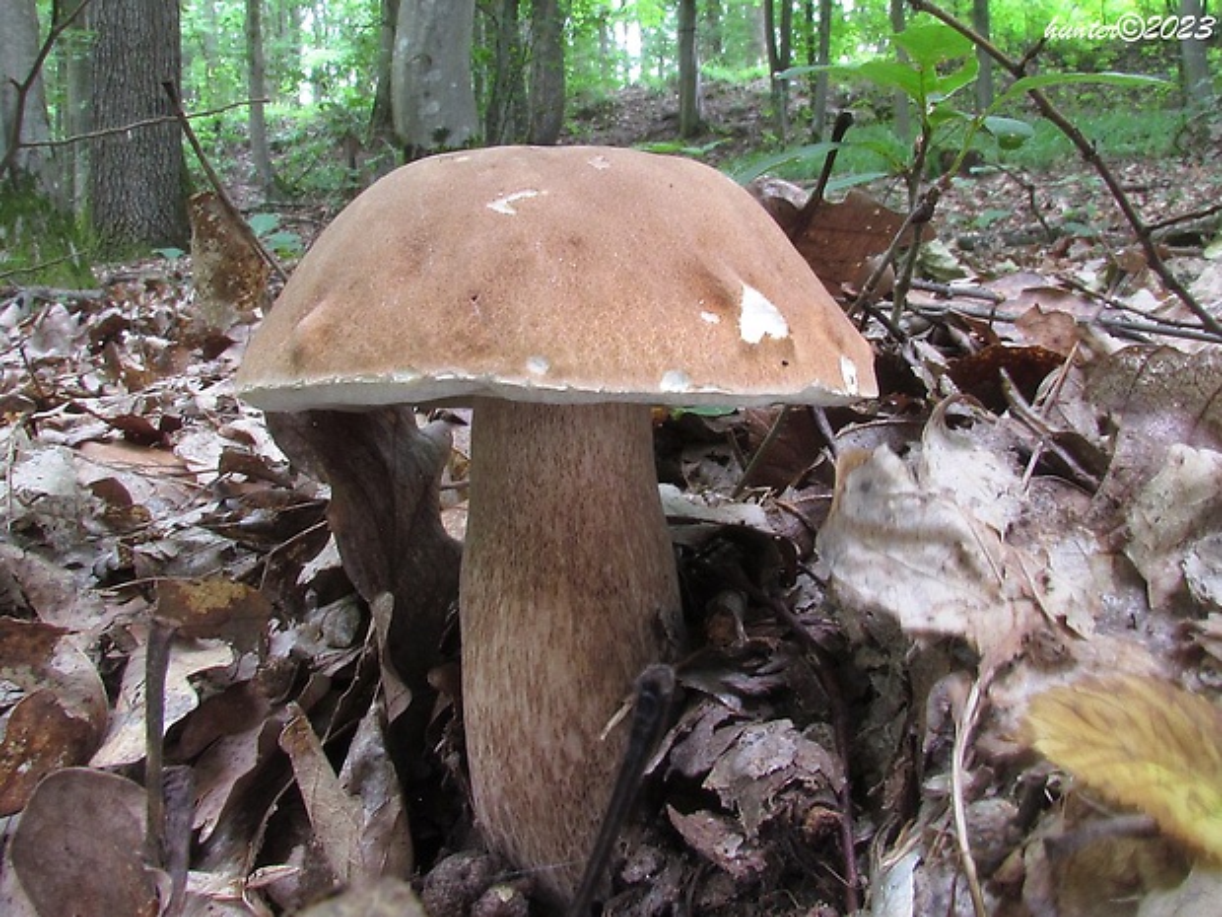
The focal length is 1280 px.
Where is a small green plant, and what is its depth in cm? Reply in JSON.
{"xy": [943, 91], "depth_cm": 26.2}
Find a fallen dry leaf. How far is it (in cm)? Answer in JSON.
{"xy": [351, 801], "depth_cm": 24.8}
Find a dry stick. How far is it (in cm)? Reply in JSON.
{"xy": [138, 125], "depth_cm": 38.5}
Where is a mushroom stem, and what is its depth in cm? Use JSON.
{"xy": [558, 620], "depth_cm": 24.7}
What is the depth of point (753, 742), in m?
0.228
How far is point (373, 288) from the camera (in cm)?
21.0
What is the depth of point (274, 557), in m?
0.320
